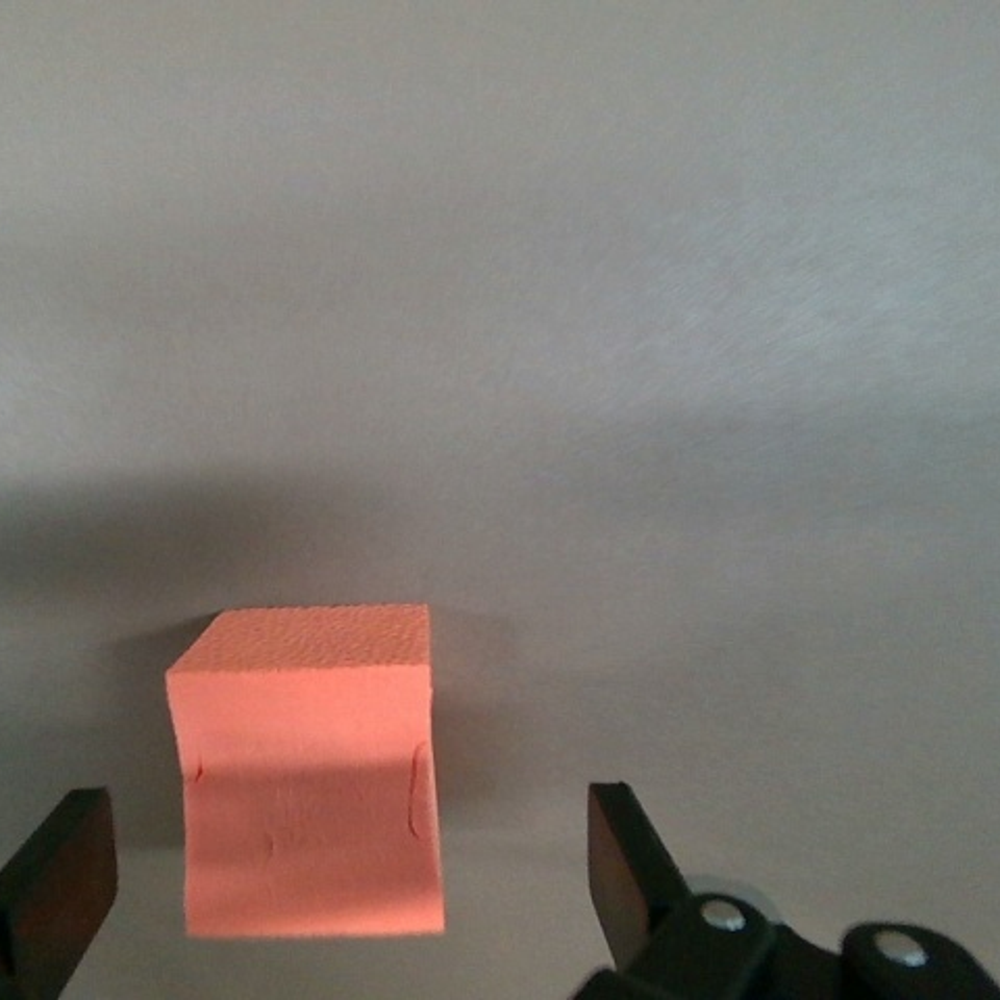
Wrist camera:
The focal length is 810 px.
**Distance between end-effector fingertips and the orange block at (311, 803)? A rough figure will do.**
1 inch.

